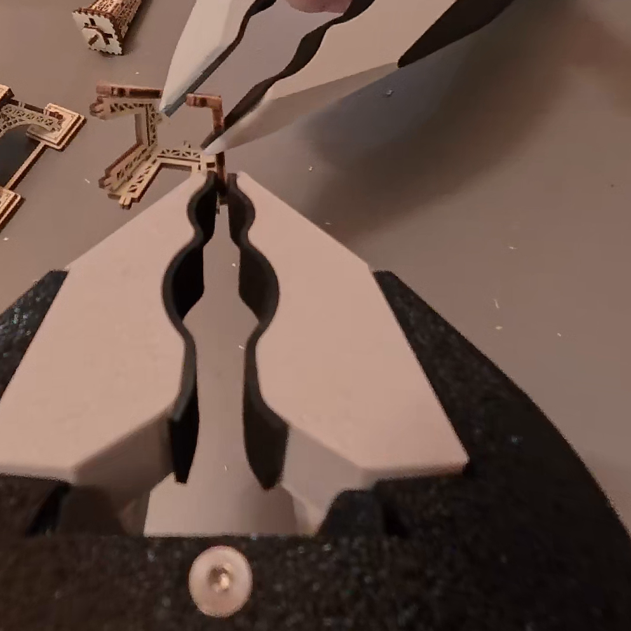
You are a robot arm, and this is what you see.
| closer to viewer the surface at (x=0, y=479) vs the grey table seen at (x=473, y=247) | the surface at (x=0, y=479) |
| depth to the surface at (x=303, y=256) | 10.1 cm |
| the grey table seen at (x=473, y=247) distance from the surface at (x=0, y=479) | 21.4 cm |
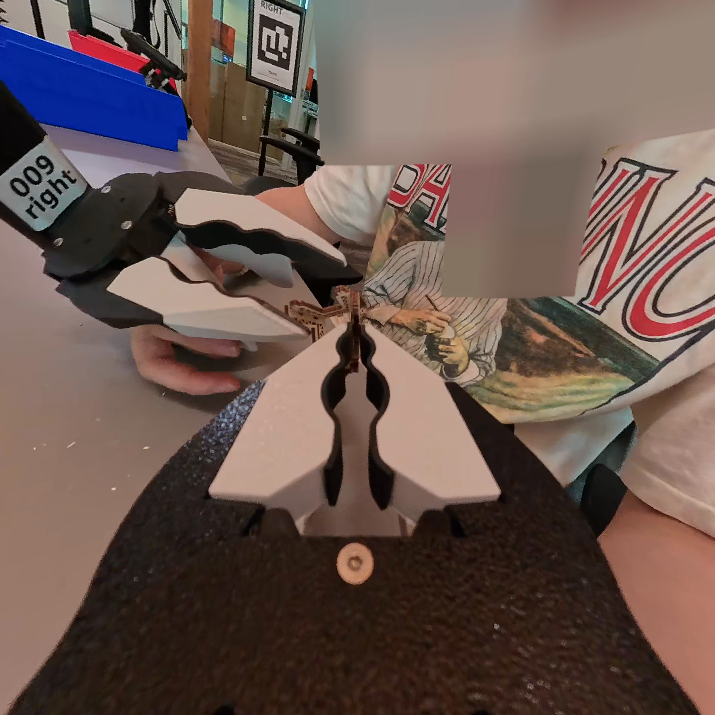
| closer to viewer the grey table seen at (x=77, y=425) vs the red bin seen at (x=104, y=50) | the grey table |
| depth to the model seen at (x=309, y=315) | 14.7 cm |
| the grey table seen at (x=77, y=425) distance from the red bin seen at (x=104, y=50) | 147.1 cm |
